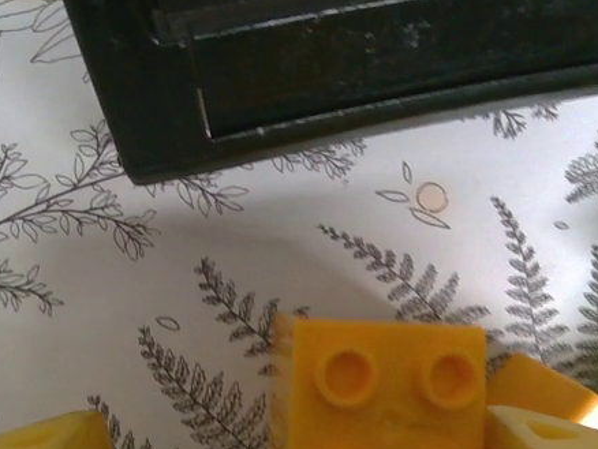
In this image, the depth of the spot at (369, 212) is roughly 13 cm.
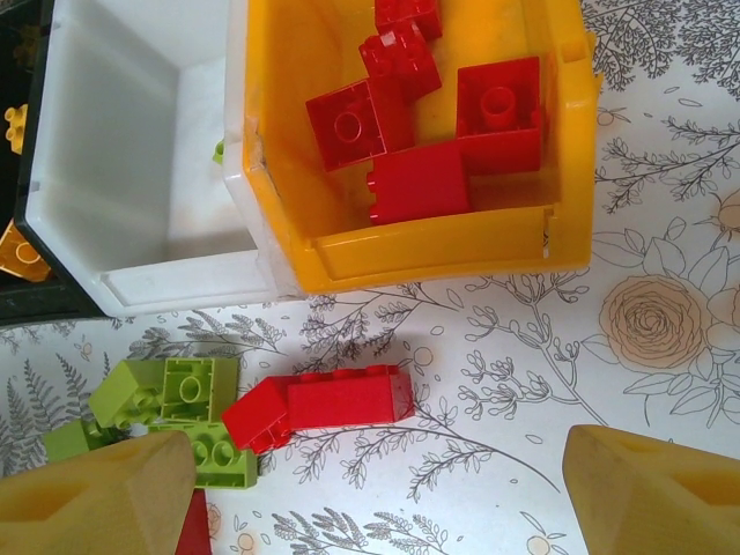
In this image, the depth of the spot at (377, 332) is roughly 22 cm.
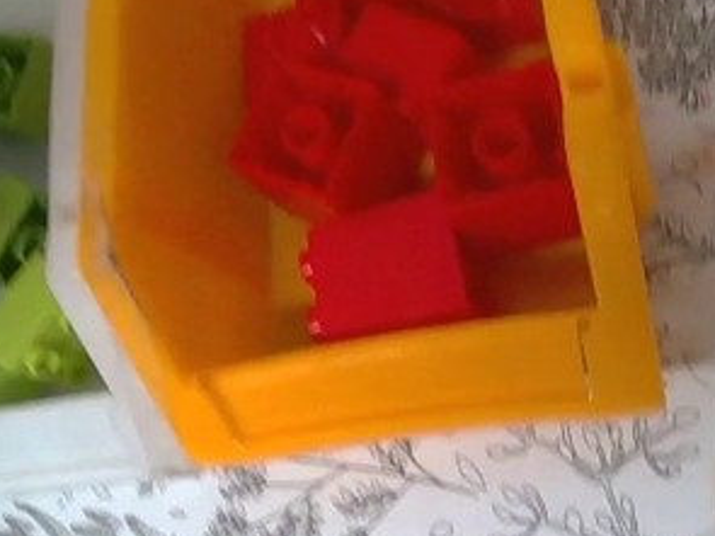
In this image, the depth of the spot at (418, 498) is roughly 25 cm.
